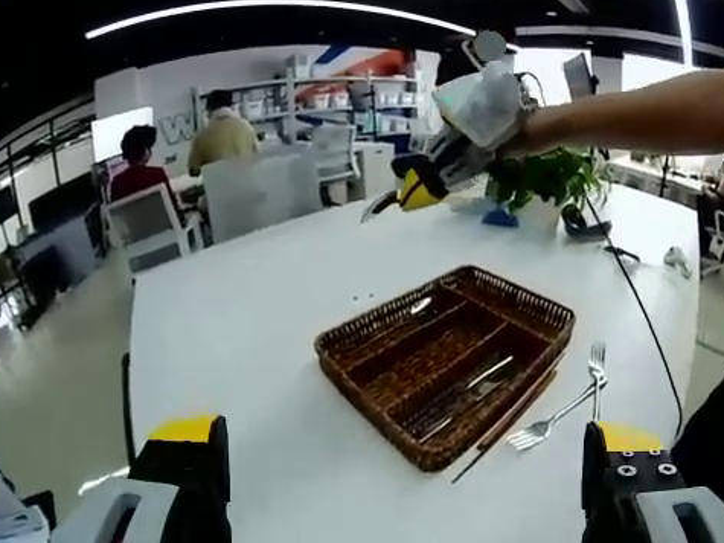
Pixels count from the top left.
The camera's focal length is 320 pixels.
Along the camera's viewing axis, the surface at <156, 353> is 20.4 inches out.
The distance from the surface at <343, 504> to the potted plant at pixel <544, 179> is 32.8 inches.
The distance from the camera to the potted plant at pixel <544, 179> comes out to 28.5 inches.
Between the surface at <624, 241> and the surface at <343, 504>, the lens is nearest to the surface at <343, 504>.
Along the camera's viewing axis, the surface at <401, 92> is 208.1 inches out.
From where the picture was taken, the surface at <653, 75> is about 105.2 inches away.
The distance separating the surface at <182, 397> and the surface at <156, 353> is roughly 6.1 inches.
